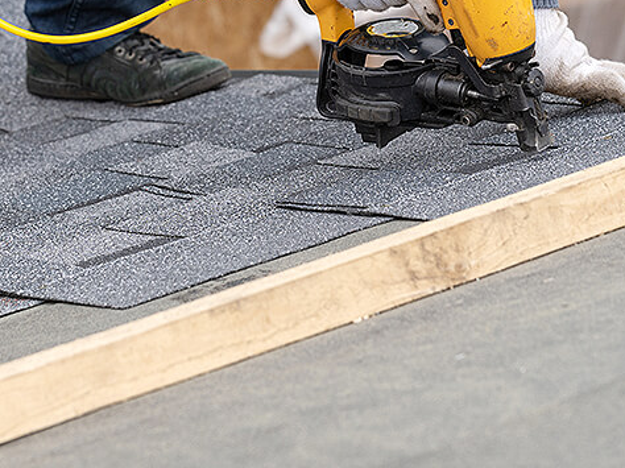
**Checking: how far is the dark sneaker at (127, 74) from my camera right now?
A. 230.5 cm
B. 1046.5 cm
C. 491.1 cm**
A.

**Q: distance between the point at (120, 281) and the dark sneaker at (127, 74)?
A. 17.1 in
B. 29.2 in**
B.

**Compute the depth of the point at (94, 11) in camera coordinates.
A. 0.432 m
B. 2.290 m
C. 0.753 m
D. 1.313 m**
B.

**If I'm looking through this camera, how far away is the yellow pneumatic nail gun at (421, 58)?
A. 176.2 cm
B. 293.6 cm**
A.

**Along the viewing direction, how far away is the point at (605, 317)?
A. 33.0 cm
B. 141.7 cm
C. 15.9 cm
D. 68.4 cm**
B.

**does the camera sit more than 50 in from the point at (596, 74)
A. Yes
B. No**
A.

